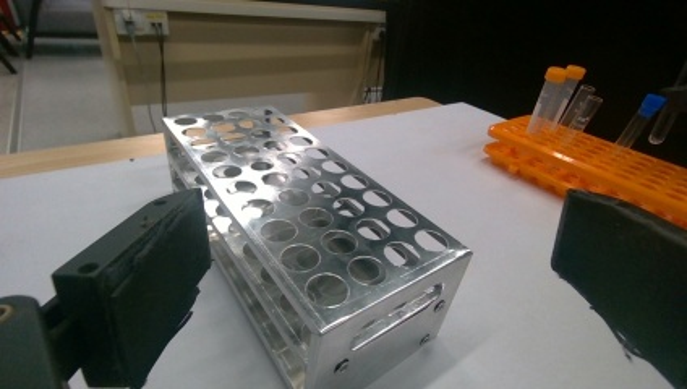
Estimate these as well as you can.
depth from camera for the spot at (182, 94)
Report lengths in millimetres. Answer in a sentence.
The depth is 1498mm.
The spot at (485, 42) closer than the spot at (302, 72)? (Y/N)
Y
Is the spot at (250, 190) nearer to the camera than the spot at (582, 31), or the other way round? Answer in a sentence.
The spot at (250, 190) is in front.
